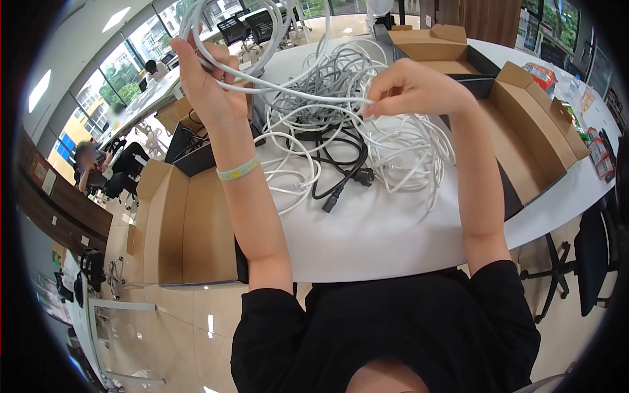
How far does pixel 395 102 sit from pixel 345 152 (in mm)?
249

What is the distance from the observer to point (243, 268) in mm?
278

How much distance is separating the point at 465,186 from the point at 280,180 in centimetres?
34.9

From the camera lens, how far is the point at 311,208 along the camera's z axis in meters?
0.38

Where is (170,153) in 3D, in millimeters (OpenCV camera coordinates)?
(-471, -89, 477)

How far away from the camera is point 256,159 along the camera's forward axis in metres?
0.23

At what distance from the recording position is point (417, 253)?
0.28 meters

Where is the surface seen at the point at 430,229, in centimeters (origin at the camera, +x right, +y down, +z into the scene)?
(18.2, 8.0, 30.3)

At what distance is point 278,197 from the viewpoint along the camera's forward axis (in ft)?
1.32

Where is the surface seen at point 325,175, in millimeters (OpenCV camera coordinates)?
(2, -13, 410)

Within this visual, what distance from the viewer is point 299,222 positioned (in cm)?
37.1

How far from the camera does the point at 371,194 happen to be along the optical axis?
1.214ft

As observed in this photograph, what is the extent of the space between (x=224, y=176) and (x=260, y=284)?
0.17 meters

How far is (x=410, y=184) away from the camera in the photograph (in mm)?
365

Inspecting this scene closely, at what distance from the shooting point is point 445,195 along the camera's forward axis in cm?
33.4
